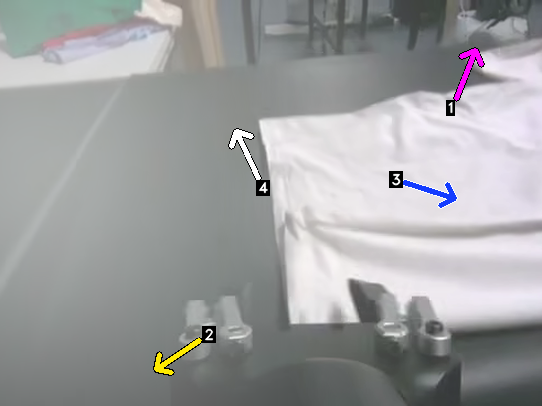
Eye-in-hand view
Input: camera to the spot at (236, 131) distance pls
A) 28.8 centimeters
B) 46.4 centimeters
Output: B)
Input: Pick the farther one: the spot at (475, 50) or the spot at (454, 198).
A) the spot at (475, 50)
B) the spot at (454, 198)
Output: A)
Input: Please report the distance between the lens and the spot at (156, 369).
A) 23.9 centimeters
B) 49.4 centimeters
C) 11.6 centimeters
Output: A)
